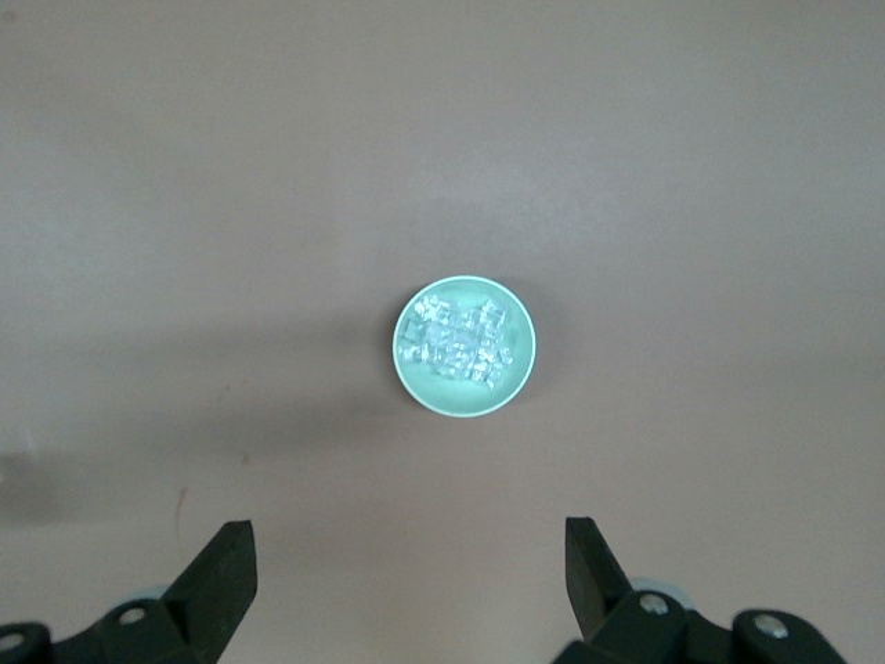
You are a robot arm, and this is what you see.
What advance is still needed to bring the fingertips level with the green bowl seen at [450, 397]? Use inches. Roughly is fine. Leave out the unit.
15
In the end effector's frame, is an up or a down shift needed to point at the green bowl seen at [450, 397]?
down
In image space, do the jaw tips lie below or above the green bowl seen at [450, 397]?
below
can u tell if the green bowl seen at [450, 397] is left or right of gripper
right
